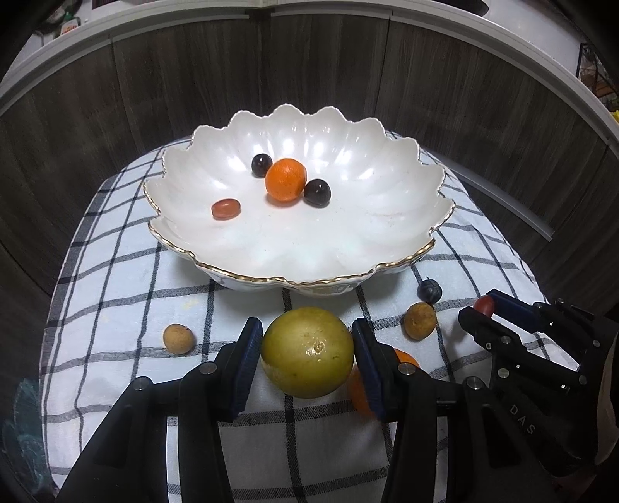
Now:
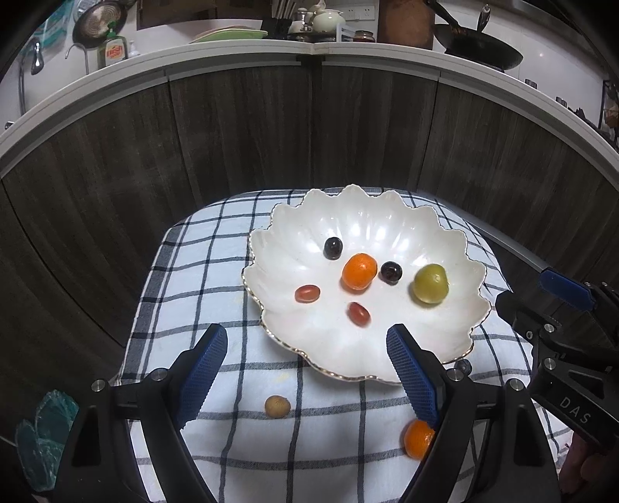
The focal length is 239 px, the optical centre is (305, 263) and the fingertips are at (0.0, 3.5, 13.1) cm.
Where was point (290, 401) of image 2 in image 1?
[196, 332]
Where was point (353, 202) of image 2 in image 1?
[285, 120]
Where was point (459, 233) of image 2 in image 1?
[409, 141]
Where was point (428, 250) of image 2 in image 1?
[376, 163]
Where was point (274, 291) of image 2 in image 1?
[188, 208]
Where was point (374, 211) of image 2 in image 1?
[310, 126]
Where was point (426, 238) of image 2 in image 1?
[372, 149]
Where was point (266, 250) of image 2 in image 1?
[183, 169]
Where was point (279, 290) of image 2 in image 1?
[195, 208]
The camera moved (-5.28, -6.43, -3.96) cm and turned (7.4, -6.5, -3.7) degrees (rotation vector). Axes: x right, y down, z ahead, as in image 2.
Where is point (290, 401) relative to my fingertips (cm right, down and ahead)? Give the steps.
Match in image 1: (196, 332)
Lens distortion: too large to triangulate
Depth by eye ≈ 20.2 cm
Right of the camera ≈ -1.4 cm
Down from the camera ≈ 13.3 cm
Offset = (right, down, depth) − fingertips = (-1.4, 13.3, 20.2) − (0.0, 3.5, 13.1) = (-1.4, 9.8, 7.1) cm
Between the fingers? no
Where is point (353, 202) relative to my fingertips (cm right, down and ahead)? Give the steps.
Match in image 1: (285, 120)
Lens distortion: too large to triangulate
Depth by eye ≈ 34.5 cm
Right of the camera ≈ 7.1 cm
Down from the camera ≈ -9.1 cm
Offset = (right, down, depth) − fingertips = (7.1, -9.1, 34.5) − (0.0, 3.5, 13.1) = (7.1, -12.6, 21.4) cm
Between the fingers? no
